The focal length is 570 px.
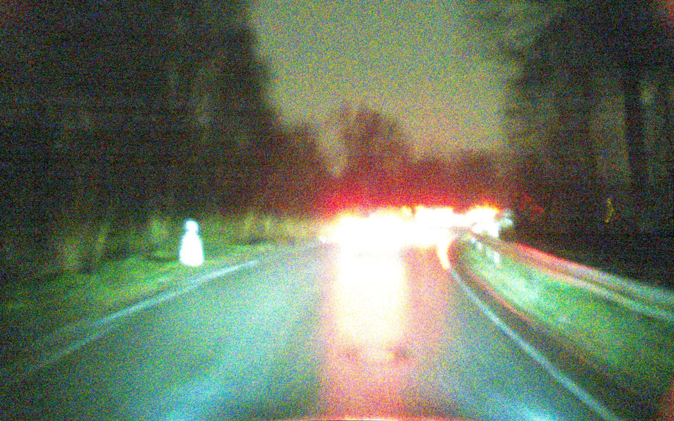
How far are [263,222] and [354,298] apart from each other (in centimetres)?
2553

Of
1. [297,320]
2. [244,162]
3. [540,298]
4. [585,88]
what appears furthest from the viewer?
[244,162]

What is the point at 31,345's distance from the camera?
604cm

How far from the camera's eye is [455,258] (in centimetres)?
1643

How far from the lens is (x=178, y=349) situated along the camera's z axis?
6038 mm

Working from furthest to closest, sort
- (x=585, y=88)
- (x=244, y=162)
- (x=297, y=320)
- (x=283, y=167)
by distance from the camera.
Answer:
(x=283, y=167), (x=244, y=162), (x=585, y=88), (x=297, y=320)

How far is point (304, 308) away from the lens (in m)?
8.39

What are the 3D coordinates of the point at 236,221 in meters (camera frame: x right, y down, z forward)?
(-5.03, 0.67, 26.95)

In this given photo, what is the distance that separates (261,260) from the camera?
15.7m

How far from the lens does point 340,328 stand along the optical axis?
6943 mm

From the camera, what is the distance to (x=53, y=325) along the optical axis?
693 cm

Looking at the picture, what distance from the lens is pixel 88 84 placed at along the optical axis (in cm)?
1359

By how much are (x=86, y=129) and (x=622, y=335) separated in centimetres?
1280

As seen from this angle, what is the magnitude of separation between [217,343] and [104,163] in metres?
11.6

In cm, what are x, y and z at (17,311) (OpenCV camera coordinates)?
(-472, 145, 824)

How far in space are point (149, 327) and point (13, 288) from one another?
6177mm

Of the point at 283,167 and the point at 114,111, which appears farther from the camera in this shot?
the point at 283,167

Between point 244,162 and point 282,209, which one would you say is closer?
point 244,162

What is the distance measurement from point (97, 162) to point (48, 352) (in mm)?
9874

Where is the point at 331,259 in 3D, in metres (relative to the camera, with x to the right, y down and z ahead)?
(-0.30, 1.41, 16.00)

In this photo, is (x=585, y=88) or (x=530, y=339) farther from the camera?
(x=585, y=88)

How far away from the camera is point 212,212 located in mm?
27926

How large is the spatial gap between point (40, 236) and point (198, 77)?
29.5 ft
